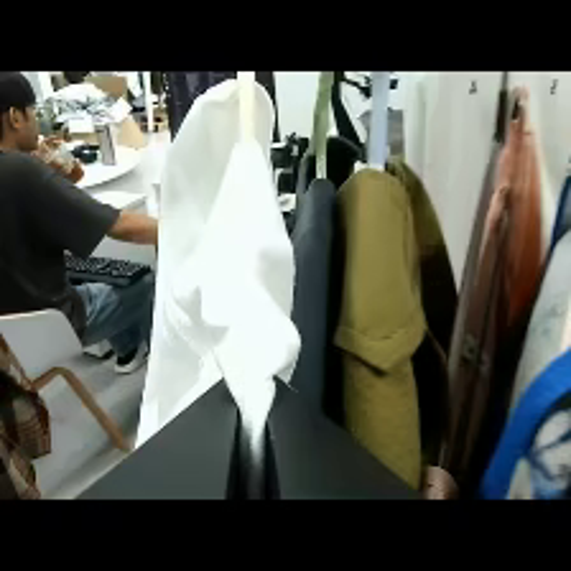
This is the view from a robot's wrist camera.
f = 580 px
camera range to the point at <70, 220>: 1.705 m
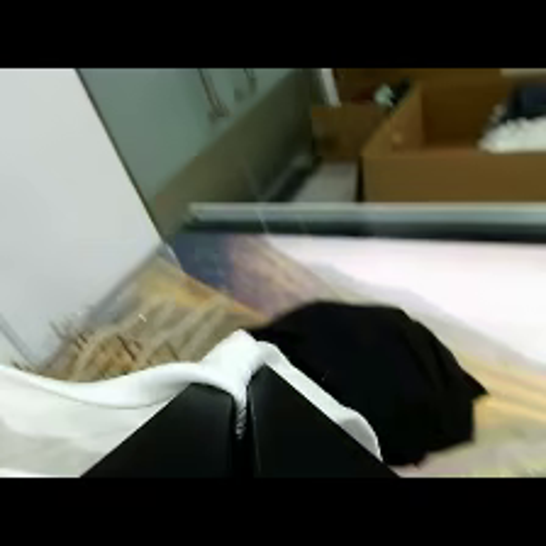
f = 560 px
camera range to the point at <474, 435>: 0.674 m
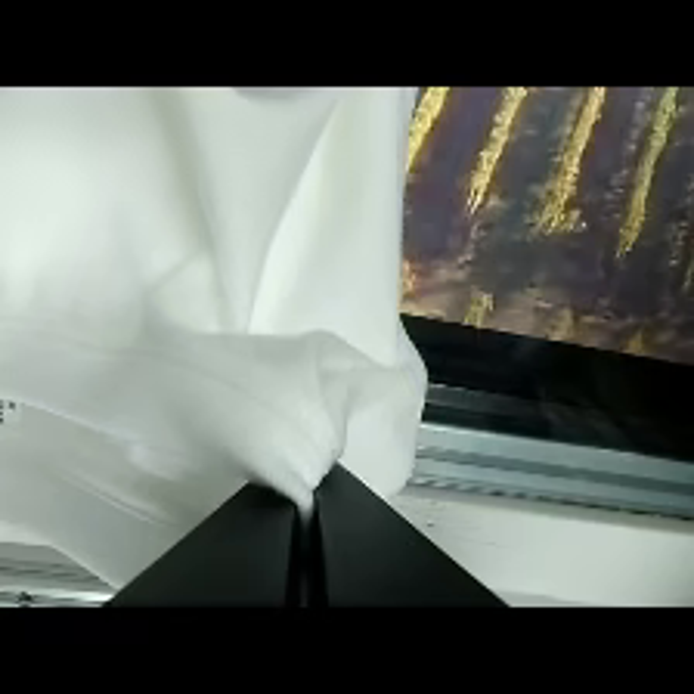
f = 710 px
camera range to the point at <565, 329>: 0.371 m
